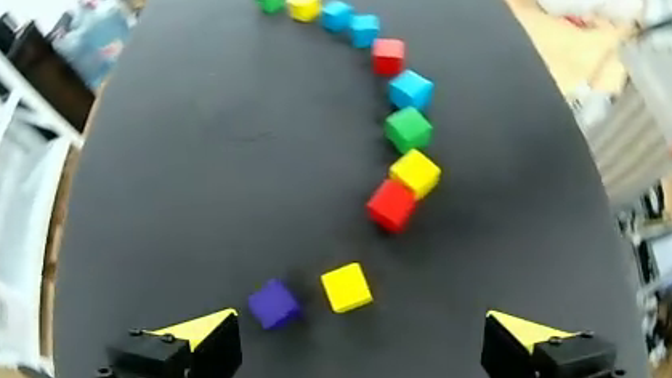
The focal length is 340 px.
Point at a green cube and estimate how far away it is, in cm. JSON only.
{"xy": [406, 128], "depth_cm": 31.3}
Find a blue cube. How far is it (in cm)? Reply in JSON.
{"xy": [411, 90], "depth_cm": 33.2}
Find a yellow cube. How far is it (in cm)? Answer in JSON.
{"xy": [347, 285], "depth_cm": 25.8}
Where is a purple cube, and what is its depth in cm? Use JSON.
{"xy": [271, 305], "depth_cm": 25.4}
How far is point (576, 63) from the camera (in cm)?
136.8
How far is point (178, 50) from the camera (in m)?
0.449
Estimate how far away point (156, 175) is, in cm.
35.1
